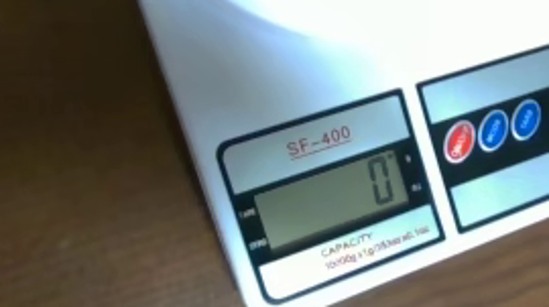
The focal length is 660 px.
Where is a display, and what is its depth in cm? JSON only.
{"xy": [350, 192], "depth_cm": 22.3}
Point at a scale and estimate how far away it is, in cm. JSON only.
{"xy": [377, 76], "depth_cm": 22.5}
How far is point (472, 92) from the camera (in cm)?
23.7
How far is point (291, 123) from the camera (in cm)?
21.6
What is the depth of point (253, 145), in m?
0.21
